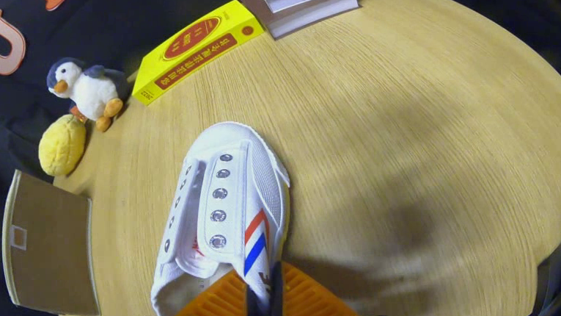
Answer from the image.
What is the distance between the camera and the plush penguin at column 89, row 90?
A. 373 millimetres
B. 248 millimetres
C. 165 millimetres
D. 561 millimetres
A. 373 millimetres
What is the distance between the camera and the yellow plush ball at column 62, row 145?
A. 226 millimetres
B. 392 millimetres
B. 392 millimetres
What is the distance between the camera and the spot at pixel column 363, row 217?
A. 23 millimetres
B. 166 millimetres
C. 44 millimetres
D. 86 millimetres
B. 166 millimetres
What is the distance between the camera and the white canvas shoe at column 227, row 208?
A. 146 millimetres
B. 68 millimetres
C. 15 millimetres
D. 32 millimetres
A. 146 millimetres
